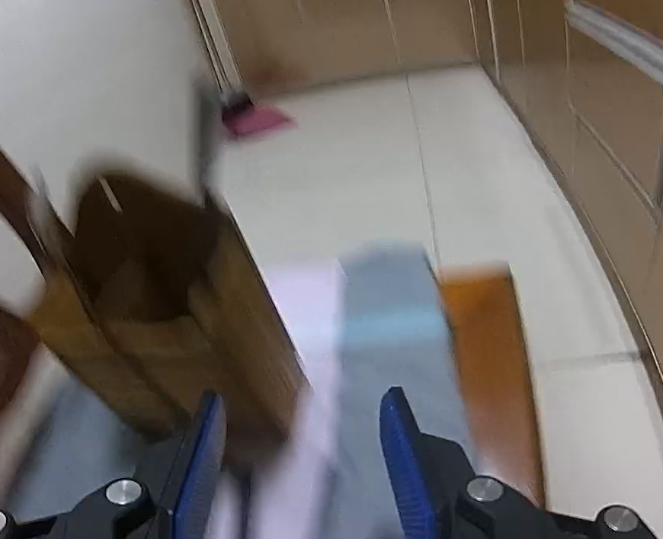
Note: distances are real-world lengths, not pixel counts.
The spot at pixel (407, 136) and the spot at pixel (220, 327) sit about 146.0 cm from each other.
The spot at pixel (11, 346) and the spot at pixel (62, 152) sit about 80.7 cm from each other.
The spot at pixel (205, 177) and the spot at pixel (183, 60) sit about 45.9 cm from each other.
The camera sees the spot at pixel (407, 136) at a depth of 156.4 cm.
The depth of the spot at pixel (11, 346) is 32.3 cm.
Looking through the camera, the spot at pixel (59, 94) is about 94.0 cm away.
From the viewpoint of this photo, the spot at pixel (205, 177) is 168.1 cm away.
